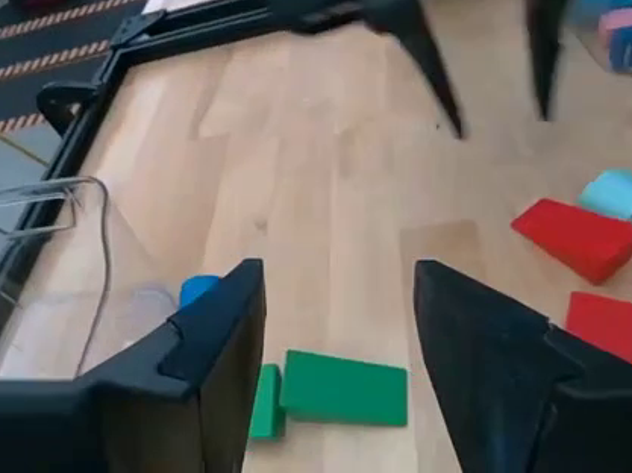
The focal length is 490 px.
If you convert top-origin pixel y to y-up coordinates using y' = height - y, which has the larger y', the red block at x=591, y=240 or the green block at x=337, y=390?
Answer: The red block
Two claims: the red block at x=591, y=240 is to the left of the green block at x=337, y=390, or the red block at x=591, y=240 is to the right of the green block at x=337, y=390, from the camera's view. Which direction appears in the false claim: right or left?
Answer: Left
If the box drawn around the red block at x=591, y=240 is expanded until it covers the green block at x=337, y=390 too, which vertical edge of the box stays where it was, the right or left one?
Answer: Right
Suppose the image is rotated 180 degrees. Which of the green block at x=337, y=390 or the red block at x=591, y=240 would end up nearer the bottom edge?
Answer: The red block
